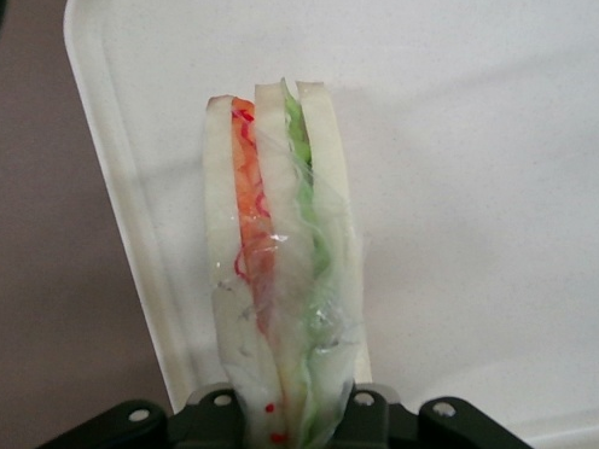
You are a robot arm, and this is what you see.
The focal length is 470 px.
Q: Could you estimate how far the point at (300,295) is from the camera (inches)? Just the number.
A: 4.7
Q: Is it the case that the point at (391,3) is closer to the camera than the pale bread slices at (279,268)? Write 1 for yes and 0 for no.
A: 0
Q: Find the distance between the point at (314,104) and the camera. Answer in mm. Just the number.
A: 140
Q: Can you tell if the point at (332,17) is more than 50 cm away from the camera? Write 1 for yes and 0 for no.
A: 0
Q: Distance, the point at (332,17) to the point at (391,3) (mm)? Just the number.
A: 26
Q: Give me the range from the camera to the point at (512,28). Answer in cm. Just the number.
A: 19.1
